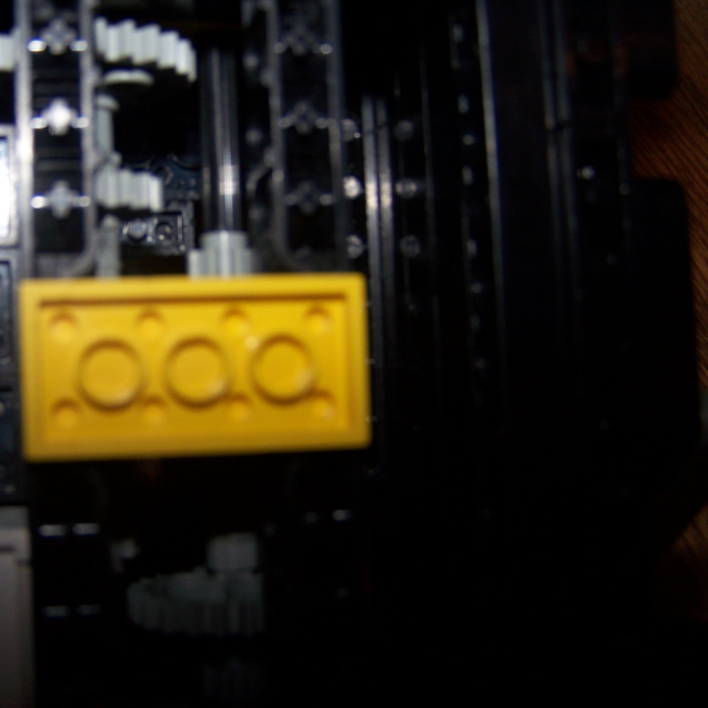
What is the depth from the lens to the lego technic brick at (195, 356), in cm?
9.7
